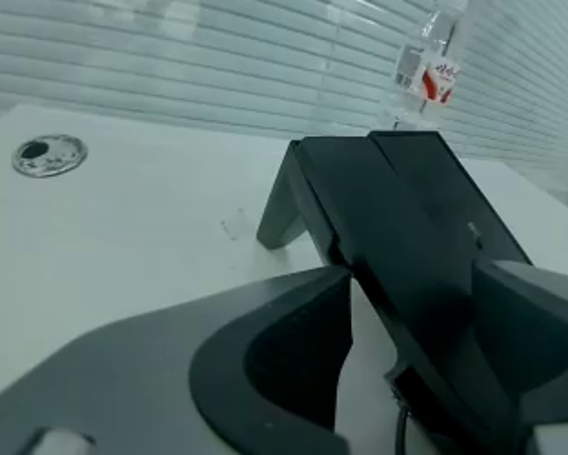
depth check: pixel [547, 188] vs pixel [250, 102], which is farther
pixel [547, 188]
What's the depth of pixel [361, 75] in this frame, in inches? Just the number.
13.3
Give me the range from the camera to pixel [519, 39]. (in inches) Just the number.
11.2
